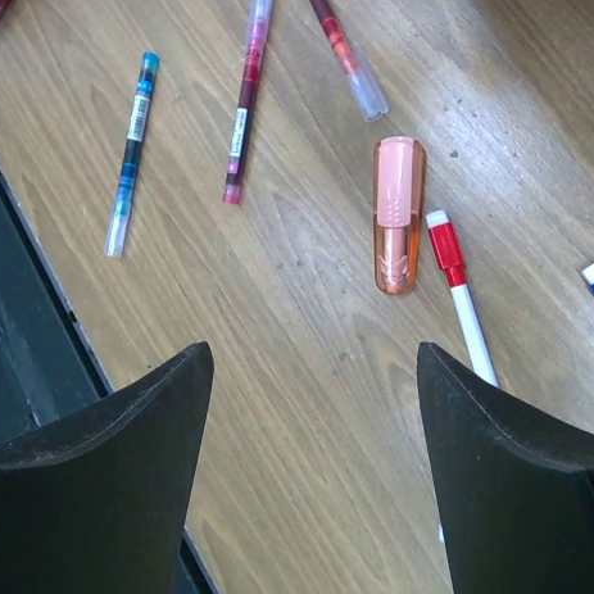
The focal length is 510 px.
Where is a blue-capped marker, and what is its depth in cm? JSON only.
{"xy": [119, 216], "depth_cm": 34.9}
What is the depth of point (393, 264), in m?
0.275
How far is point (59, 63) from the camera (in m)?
0.379
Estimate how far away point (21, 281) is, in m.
0.394
